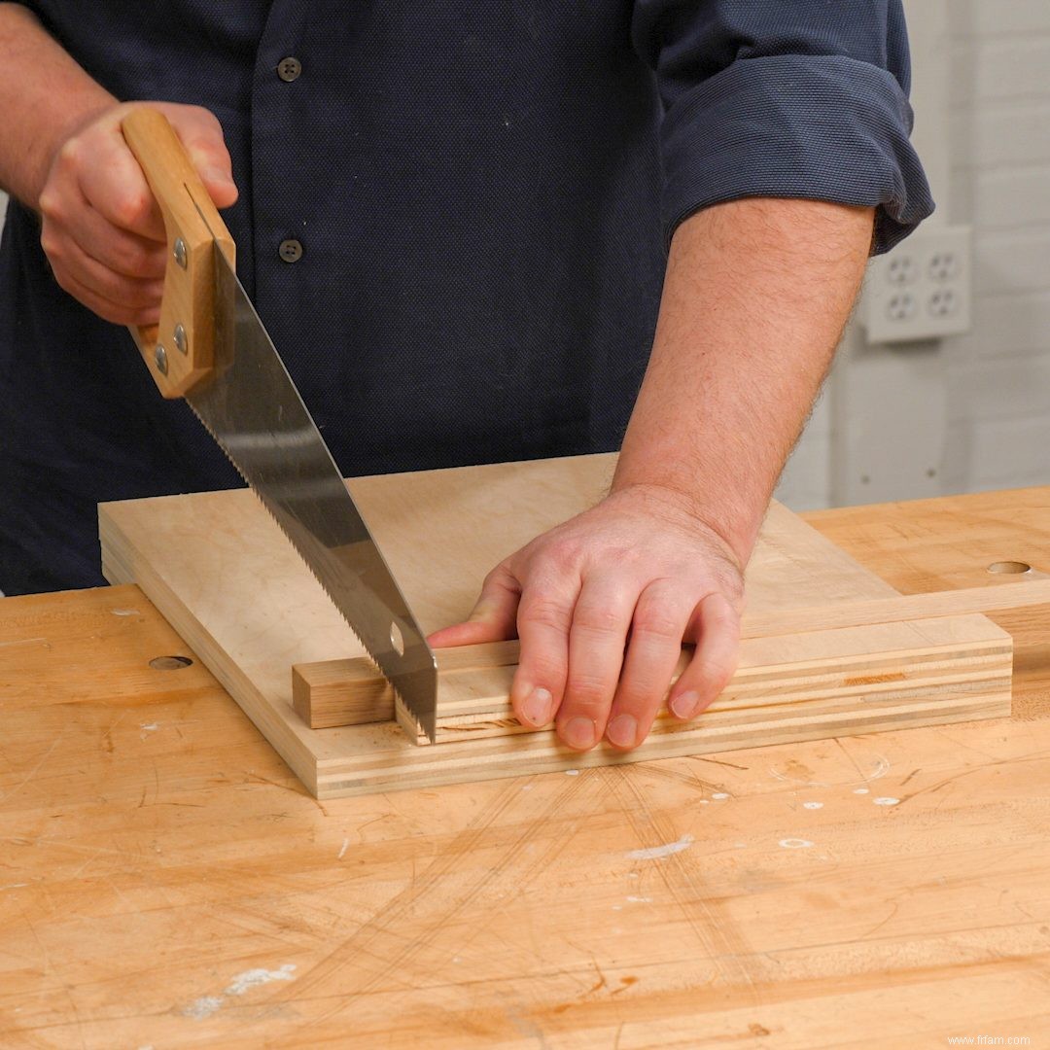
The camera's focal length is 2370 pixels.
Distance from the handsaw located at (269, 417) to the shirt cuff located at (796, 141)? 31.9 cm
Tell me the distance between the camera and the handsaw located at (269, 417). 105.9 cm
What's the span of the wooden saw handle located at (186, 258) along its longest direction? 12.6 cm
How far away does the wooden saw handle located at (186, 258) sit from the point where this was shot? 105.4 cm
